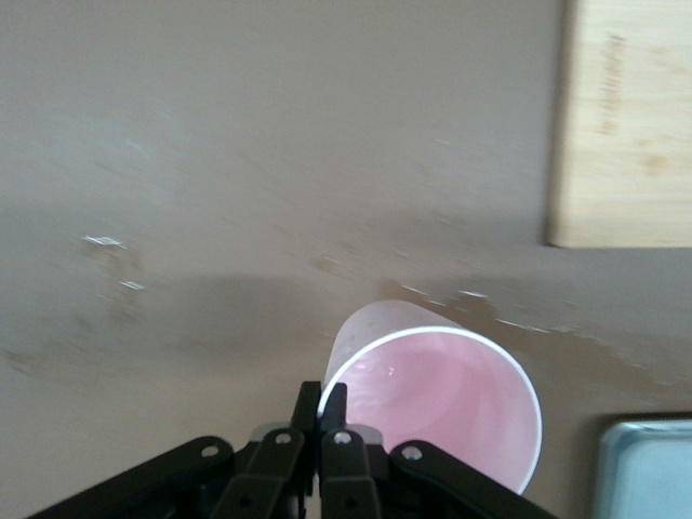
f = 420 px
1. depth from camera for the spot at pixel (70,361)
~0.318 metres.
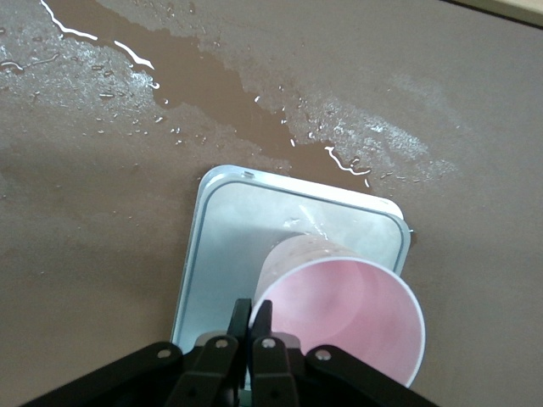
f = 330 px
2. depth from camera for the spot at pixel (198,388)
~0.089 metres.
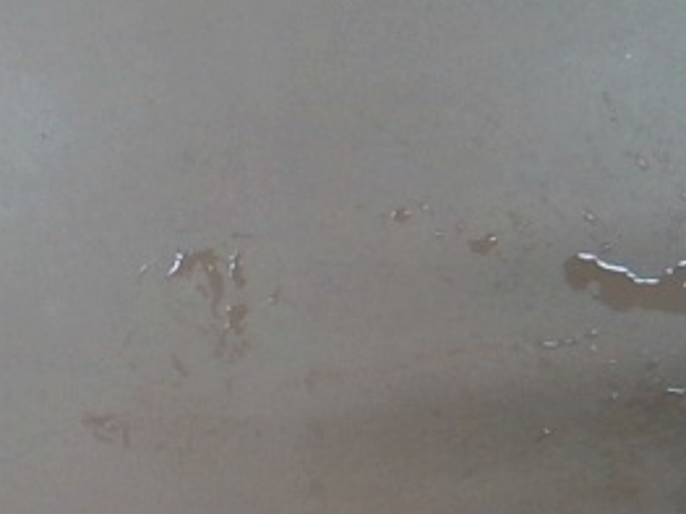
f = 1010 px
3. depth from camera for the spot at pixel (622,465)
~0.604 metres.
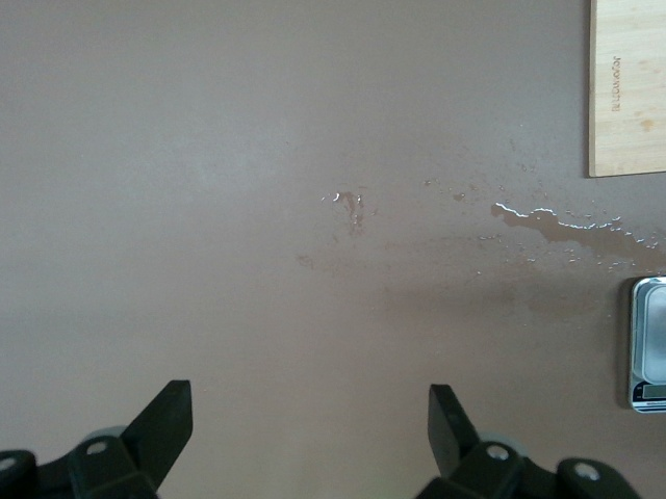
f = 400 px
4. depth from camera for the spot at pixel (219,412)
~0.634 metres.
